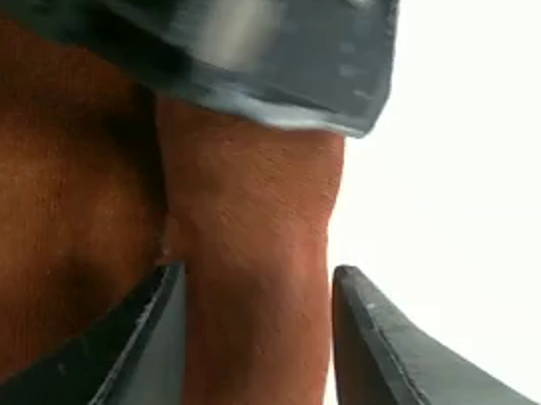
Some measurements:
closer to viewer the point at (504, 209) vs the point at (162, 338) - the point at (162, 338)
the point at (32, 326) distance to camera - 6.4 in
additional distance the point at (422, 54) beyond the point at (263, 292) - 2.8 in
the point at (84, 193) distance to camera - 6.6 in
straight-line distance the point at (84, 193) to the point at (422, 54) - 4.6 in
